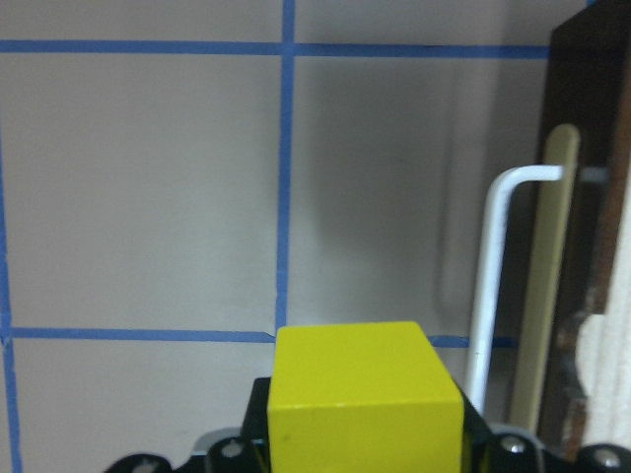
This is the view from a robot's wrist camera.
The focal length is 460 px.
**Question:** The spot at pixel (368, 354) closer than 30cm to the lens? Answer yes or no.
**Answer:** yes

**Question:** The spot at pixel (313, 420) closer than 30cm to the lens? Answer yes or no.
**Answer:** yes

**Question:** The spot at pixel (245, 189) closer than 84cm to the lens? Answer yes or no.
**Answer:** yes

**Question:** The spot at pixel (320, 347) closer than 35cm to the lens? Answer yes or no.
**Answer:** yes

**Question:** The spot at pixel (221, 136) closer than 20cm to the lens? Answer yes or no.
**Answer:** no

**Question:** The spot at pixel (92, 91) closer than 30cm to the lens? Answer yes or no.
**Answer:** no

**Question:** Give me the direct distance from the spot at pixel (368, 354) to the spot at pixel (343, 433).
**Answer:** approximately 2.9cm

